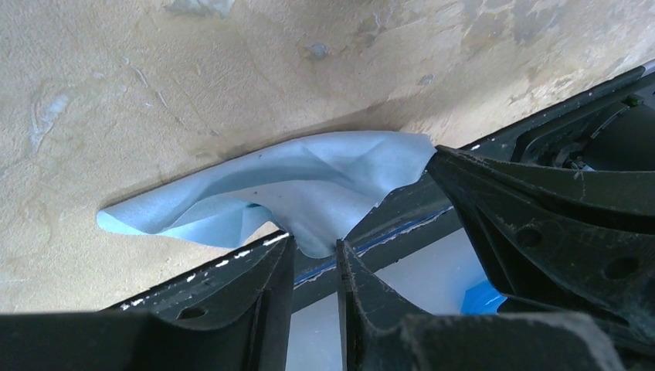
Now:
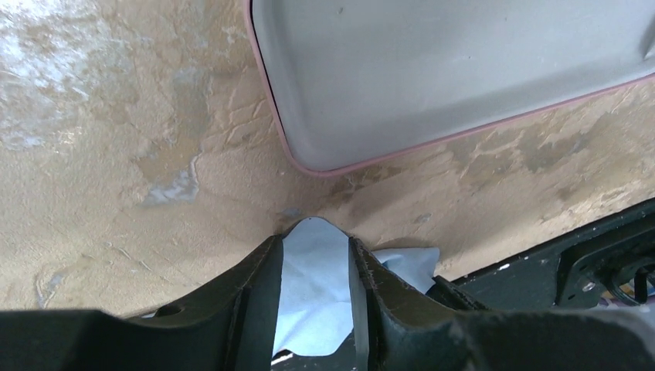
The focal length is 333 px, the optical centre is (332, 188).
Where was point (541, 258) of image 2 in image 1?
[502, 142]
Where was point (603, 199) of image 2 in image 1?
[556, 85]
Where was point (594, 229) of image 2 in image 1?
[544, 115]
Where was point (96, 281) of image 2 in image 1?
[104, 115]
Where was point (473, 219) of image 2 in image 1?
[463, 88]
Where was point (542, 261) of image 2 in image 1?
[502, 146]
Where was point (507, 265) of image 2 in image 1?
[478, 146]
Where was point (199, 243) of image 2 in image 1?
[223, 76]
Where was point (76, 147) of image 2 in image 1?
out of view
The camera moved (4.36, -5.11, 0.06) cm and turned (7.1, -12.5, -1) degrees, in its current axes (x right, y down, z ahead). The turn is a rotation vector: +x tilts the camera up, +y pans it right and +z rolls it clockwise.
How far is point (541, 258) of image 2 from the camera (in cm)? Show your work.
Same point in image 1: (502, 142)
Lens distortion: small
Corrected for the turn = (502, 142) rotated by (-7.1, 12.5, 1) degrees = (605, 184)
Parallax in y = 184 - 258 = -74 px
Pixels from centre = 184 - 188 = -4 px
Depth = (focal length × move down - pixels from centre × move ahead) / parallax = (333 × (-5.11) - (-4) × 0.06) / (-74) = (-1701.63 - (-0.24)) / (-74) = -1701.39 / (-74) = 23.0 cm
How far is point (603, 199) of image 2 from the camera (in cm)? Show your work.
Same point in image 1: (556, 85)
Lens distortion: small
Corrected for the turn = (556, 85) rotated by (-7.1, 12.5, 1) degrees = (673, 118)
Parallax in y = 118 - 199 = -81 px
Pixels from centre = 118 - 188 = -70 px
Depth = (focal length × move down - pixels from centre × move ahead) / parallax = (333 × (-5.11) - (-70) × 0.06) / (-81) = (-1701.63 - (-4.2)) / (-81) = -1697.43 / (-81) = 21.0 cm
